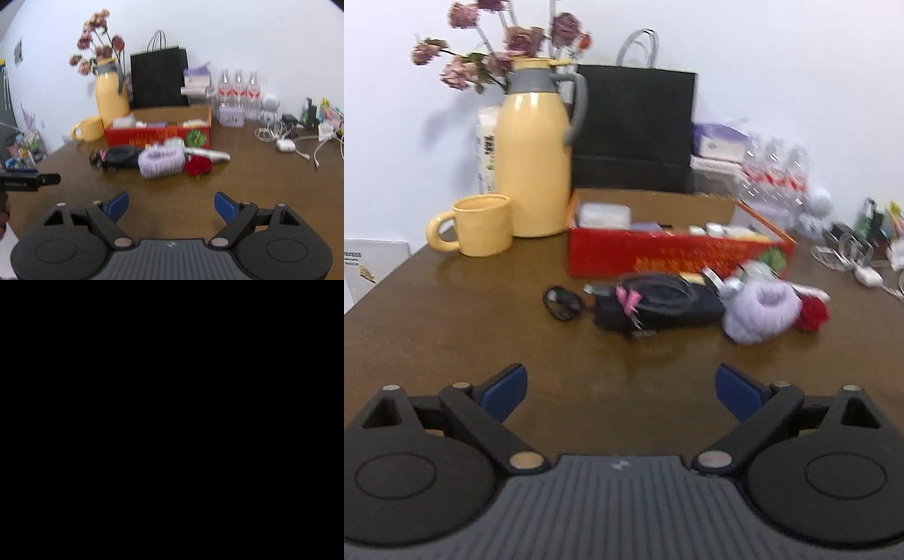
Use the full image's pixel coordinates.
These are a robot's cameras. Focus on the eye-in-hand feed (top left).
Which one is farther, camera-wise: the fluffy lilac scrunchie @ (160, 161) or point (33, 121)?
point (33, 121)
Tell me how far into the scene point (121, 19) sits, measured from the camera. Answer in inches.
27.1 in
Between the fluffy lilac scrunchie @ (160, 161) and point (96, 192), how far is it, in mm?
156 mm
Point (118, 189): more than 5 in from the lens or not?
yep
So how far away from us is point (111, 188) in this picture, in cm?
32.7 cm
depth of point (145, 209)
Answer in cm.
26.8 cm
